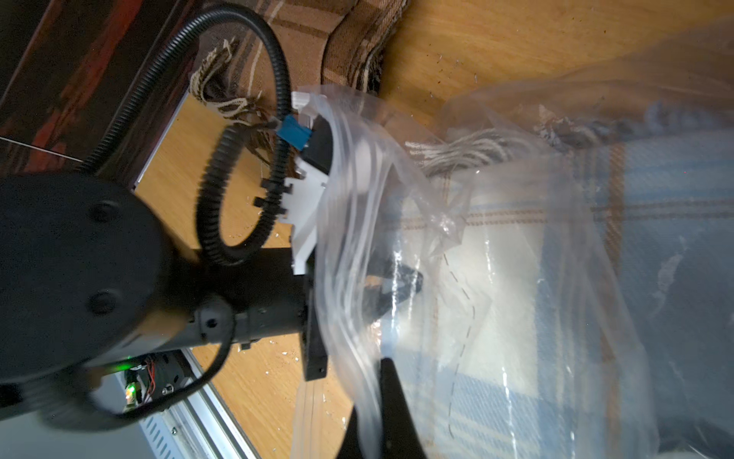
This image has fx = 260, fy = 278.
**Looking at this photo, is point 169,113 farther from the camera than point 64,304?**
Yep

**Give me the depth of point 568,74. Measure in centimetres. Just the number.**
25.7

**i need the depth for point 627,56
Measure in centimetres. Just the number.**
24.3

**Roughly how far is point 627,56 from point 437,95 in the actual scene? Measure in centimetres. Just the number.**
17.5

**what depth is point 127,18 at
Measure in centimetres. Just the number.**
41.9

